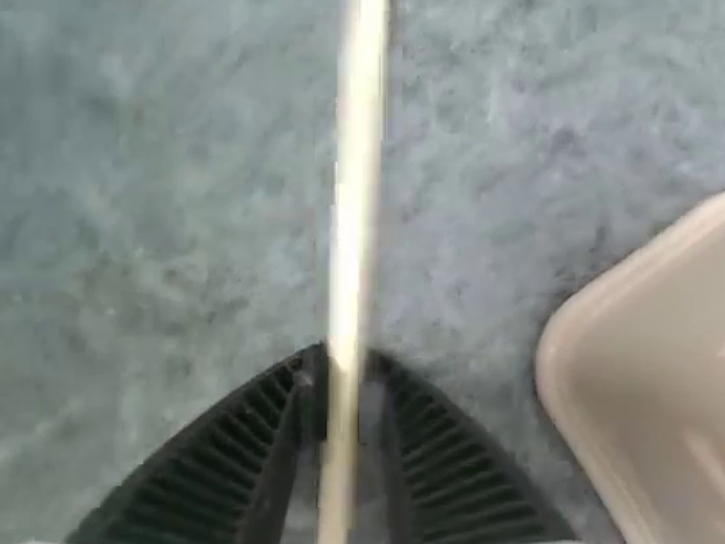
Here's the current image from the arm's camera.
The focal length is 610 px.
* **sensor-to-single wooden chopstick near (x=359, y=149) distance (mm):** 128
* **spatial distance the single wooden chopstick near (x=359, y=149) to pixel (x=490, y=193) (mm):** 32
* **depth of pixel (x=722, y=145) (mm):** 145
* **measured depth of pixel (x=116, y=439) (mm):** 122
